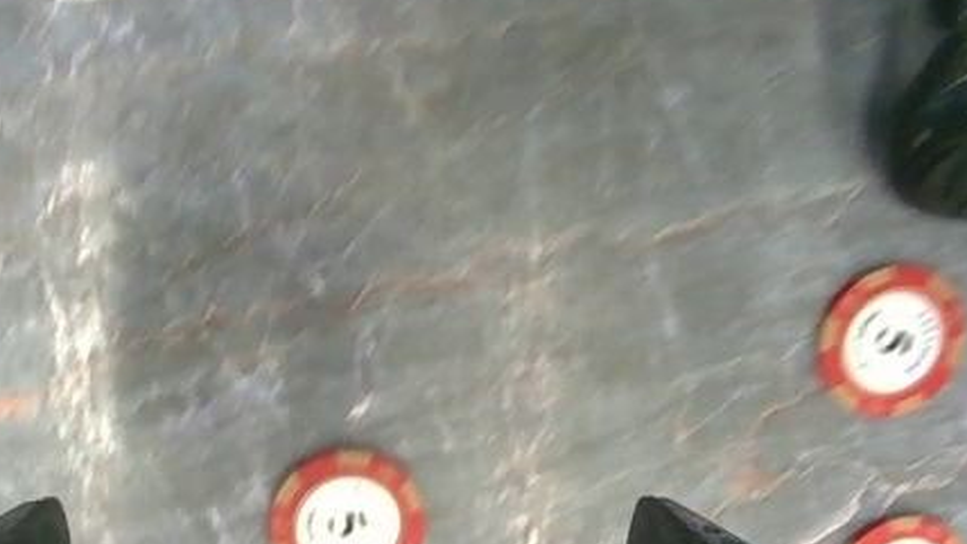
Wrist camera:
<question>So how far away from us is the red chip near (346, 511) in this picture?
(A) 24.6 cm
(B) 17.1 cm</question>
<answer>(A) 24.6 cm</answer>
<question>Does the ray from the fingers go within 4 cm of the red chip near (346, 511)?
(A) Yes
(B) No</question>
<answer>(B) No</answer>
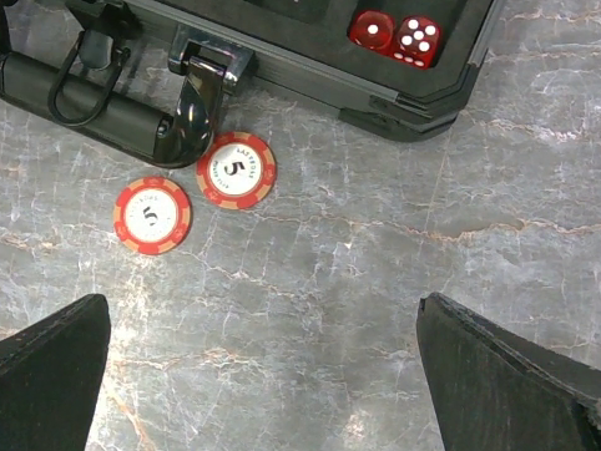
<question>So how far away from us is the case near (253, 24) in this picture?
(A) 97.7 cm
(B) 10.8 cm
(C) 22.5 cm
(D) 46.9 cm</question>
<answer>(C) 22.5 cm</answer>
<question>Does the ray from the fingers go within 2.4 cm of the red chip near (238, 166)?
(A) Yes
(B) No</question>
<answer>(B) No</answer>
